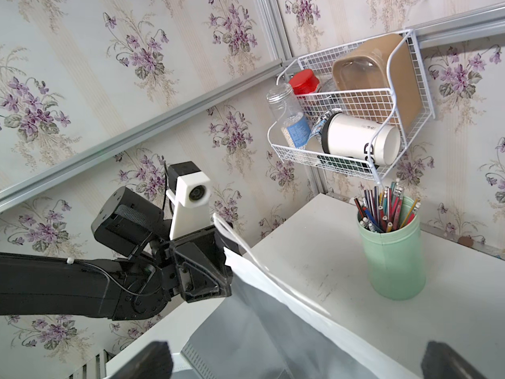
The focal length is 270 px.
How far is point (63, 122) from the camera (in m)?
0.520
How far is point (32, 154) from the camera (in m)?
0.505
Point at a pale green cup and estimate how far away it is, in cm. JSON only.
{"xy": [392, 250], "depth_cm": 44.3}
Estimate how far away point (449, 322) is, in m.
0.445
